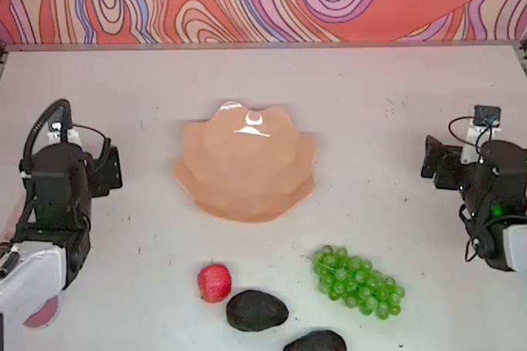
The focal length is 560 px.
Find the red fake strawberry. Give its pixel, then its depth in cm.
(215, 283), 84.9 cm
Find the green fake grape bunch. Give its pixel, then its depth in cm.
(353, 282), 85.2 cm
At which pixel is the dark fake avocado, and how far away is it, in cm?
(250, 310), 82.1 cm
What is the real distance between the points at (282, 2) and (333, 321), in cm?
64.7
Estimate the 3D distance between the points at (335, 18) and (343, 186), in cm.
39.9
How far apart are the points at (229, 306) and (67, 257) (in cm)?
29.7
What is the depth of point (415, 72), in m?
1.21
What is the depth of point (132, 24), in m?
1.23
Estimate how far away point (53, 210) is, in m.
0.69
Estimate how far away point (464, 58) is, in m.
1.26
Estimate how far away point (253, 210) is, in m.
0.96
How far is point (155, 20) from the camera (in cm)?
122.8
